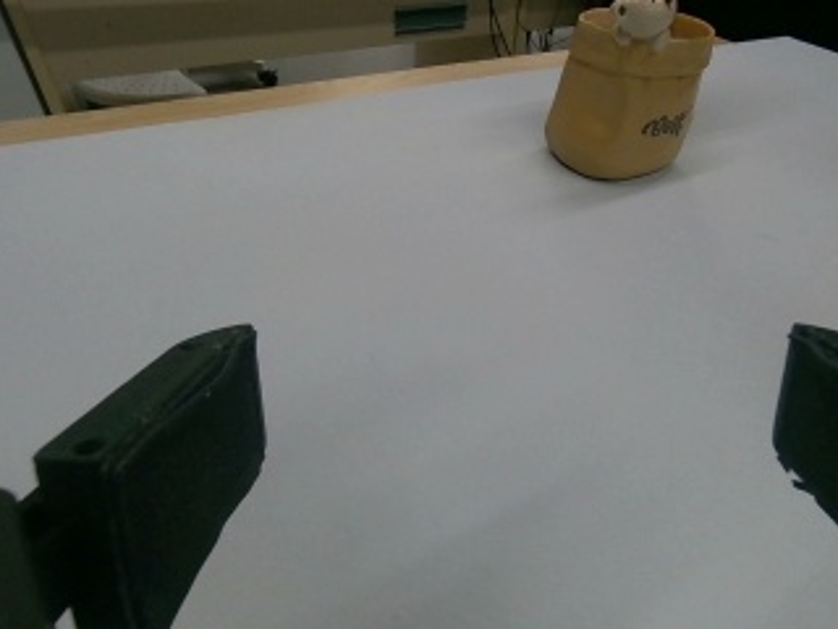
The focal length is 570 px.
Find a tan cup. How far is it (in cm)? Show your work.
Position in the image: (619, 116)
Edge pixels: (564, 73), (689, 112)
Size in pixels = sqrt((689 - 564)^2 + (112 - 73)^2) = 131 px
Actual size: about 7.3 cm
Distance = focal length * actual size / size in pixels = 570 * 7.3 / 131 = 31.8 cm
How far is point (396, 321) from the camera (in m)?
0.23
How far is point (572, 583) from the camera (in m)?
0.15
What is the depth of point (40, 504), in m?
0.06
